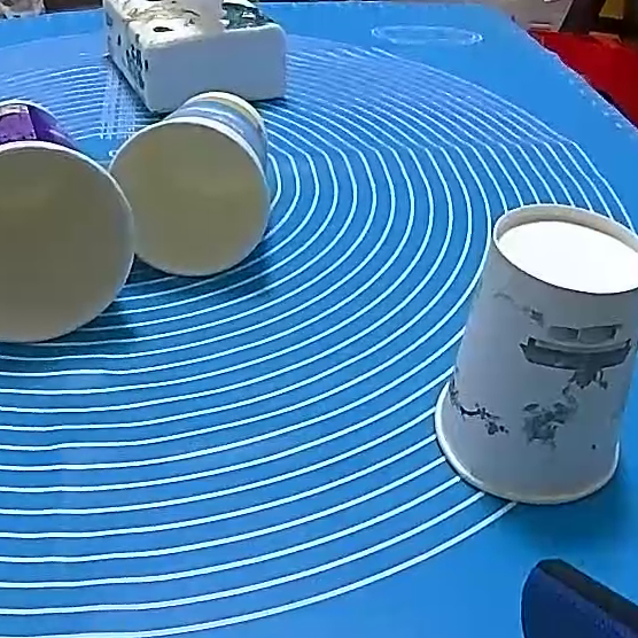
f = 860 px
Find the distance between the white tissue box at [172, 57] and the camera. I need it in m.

0.481m

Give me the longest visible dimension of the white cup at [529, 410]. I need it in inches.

3.7in

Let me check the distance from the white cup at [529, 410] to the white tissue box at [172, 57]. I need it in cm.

32.9cm

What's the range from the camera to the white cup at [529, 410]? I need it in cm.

24.8cm

